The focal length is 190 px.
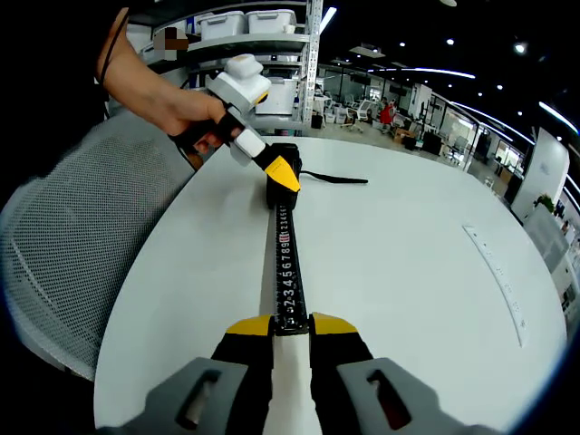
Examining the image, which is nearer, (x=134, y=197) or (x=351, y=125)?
(x=134, y=197)

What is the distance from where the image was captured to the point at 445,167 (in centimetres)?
63.0

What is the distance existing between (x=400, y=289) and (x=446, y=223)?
0.750 ft

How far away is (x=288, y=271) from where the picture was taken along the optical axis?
15.5cm

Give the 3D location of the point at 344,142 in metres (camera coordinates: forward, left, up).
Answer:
(0.607, -0.177, 0.283)

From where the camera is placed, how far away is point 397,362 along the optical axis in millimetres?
126

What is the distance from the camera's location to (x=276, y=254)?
17.2 cm

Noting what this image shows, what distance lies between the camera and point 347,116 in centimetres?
390.4

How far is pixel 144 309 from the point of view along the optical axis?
0.471 feet

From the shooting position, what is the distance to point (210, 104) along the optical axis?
0.189 m

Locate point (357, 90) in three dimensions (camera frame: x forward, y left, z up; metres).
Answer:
(4.618, -1.968, 4.140)

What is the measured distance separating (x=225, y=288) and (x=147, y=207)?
0.218 meters

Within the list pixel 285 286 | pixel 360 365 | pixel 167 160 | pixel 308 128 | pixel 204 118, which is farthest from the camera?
pixel 308 128

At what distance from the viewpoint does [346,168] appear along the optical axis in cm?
42.9

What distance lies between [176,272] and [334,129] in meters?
4.398

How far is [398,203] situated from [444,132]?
5986 millimetres

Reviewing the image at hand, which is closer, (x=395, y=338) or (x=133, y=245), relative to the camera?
(x=395, y=338)
